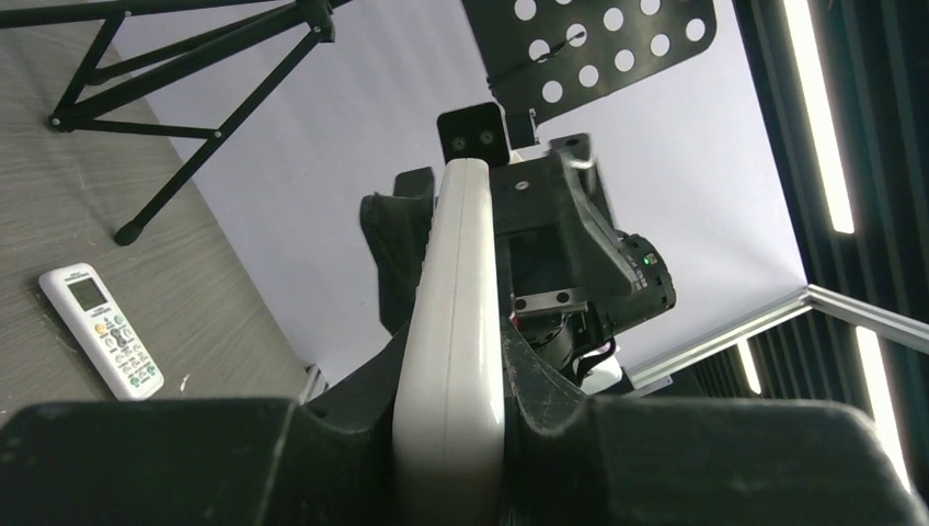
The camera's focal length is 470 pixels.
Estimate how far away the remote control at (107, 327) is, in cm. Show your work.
Real size ≈ 4.2 cm
Edges: (81, 345), (124, 316)
Size in pixels = √((124 - 81)² + (345 - 316)²) = 52 px
Depth = focal length · real size / size in pixels = 470 · 4.2 / 52 = 38.0 cm
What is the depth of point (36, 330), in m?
0.369
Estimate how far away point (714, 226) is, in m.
0.882
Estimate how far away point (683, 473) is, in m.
0.036
